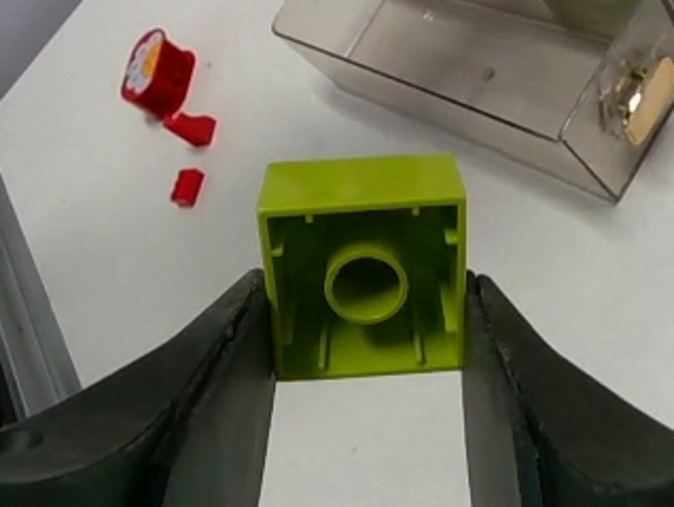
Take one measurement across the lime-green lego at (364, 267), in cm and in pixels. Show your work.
Real size ~ 3.8 cm
Endpoints: (359, 160), (370, 374)
Size in the image = sqrt((370 - 359)**2 + (374 - 160)**2) = 214 px
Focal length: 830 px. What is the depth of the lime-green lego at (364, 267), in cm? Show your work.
Distance from the camera = focal length * real size / size in the image = 830 * 3.8 / 214 = 14.7 cm
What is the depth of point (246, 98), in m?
0.581
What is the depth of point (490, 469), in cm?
10.9
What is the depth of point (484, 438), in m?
0.114
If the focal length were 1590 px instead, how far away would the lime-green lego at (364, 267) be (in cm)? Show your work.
Distance from the camera = focal length * real size / size in the image = 1590 * 3.8 / 214 = 28.2 cm
